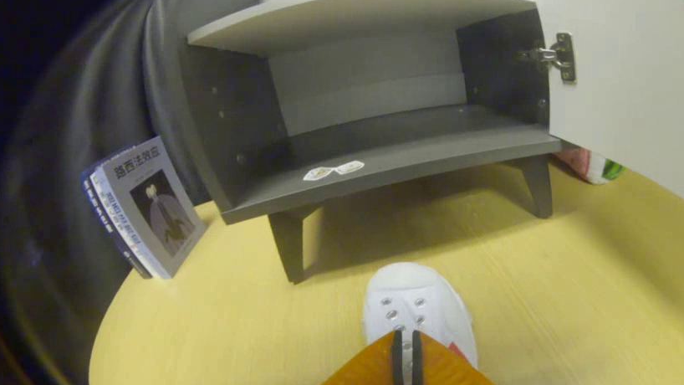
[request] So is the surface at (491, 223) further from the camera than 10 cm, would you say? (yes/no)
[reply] yes
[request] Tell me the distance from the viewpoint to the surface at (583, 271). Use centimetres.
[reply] 18.6 cm
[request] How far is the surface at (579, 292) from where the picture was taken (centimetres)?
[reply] 16.8 cm
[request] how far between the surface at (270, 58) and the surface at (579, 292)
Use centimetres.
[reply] 57.8 cm
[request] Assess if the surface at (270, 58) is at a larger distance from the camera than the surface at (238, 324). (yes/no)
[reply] yes
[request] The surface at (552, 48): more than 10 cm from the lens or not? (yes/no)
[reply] yes
